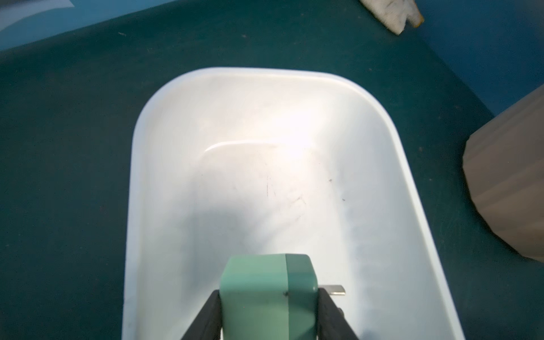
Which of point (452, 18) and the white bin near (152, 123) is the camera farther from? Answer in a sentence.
In this photo, of point (452, 18) and the white bin near (152, 123), the more distant one is point (452, 18).
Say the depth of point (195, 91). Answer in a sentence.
The depth of point (195, 91) is 11.5 centimetres.
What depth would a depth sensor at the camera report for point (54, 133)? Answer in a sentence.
The camera sees point (54, 133) at a depth of 15.1 centimetres.
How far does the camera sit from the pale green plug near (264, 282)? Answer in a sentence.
Measured from the camera, the pale green plug near (264, 282) is 8.5 centimetres away.
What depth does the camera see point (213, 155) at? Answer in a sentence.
In this image, the depth of point (213, 155) is roughly 16.4 centimetres.
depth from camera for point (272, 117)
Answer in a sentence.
Point (272, 117) sits 15.2 centimetres from the camera.
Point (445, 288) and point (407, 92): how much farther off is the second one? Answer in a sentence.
From the viewpoint, point (407, 92) is farther than point (445, 288) by approximately 12.5 centimetres.
